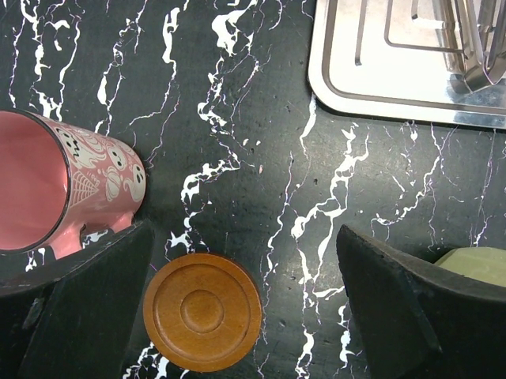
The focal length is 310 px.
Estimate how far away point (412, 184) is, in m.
0.28
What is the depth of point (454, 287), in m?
0.07
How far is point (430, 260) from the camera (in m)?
0.28
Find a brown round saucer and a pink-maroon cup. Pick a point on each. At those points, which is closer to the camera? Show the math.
Brown round saucer: pixel (202, 308), depth ~ 28.4 cm
Pink-maroon cup: pixel (71, 179), depth ~ 17.5 cm
Compare the depths: 17.5 < 28.4
Closer to the camera: pink-maroon cup
